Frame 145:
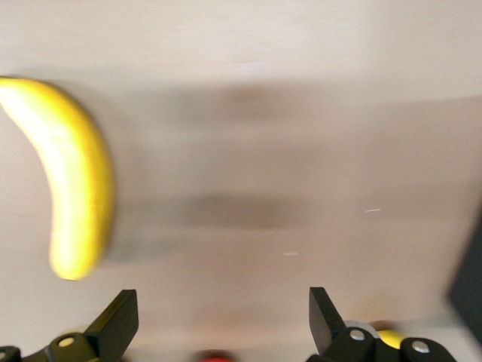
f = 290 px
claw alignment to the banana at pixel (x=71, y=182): 5.0 inches to the left, 2.3 inches up
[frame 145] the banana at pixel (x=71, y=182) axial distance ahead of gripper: 2.9 inches
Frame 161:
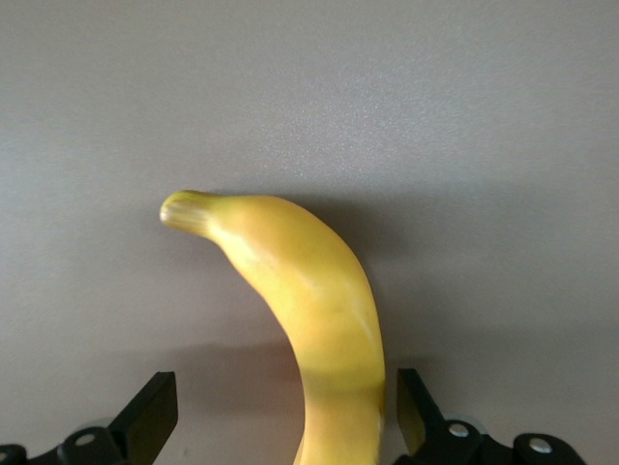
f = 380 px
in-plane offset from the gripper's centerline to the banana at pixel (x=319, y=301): 0.5 inches to the right, 1.6 inches up
